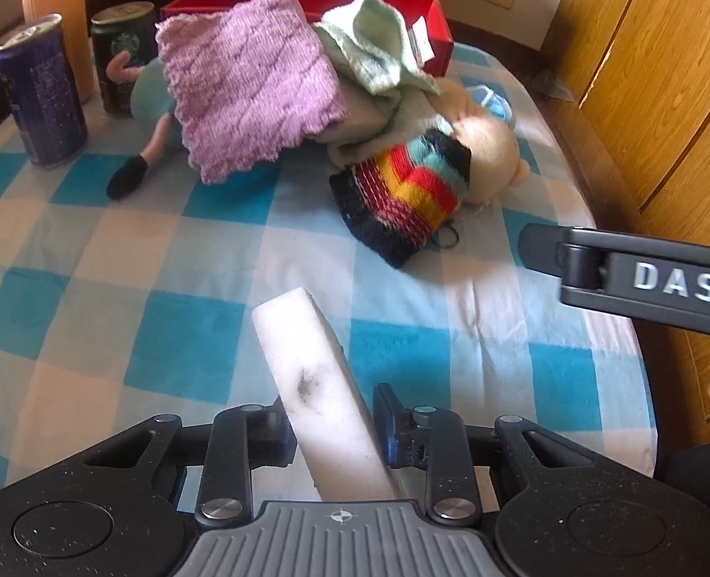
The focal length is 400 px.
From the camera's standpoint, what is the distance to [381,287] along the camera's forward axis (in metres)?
0.22

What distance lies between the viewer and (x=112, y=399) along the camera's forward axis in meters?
0.16

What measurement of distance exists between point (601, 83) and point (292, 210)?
0.93 meters

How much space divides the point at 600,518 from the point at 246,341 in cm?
17.2

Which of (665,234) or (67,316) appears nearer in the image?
(67,316)

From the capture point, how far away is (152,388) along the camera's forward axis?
0.552 ft

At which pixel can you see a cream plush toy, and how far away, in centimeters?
(484, 150), 24.5 centimeters

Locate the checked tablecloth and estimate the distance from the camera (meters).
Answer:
(77, 288), 0.186 meters

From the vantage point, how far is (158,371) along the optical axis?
0.17m

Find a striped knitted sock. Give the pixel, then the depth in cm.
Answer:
(404, 193), 21.3 cm

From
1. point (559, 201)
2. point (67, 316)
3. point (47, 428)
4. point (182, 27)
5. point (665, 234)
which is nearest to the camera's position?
point (47, 428)

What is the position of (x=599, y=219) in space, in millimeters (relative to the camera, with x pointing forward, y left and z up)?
(750, -546, 157)

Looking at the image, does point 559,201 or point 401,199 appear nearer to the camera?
point 401,199

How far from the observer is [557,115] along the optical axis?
3.195 ft

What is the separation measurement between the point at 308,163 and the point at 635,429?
0.968 feet

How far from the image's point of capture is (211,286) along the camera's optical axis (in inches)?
8.07

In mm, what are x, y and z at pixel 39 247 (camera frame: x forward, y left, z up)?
(194, 203, 29)

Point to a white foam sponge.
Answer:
(305, 356)

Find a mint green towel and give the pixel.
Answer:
(373,44)

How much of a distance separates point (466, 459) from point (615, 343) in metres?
0.23

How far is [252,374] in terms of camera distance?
0.18 m

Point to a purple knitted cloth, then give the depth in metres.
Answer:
(247, 86), 0.214 metres

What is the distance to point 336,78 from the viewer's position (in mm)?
210
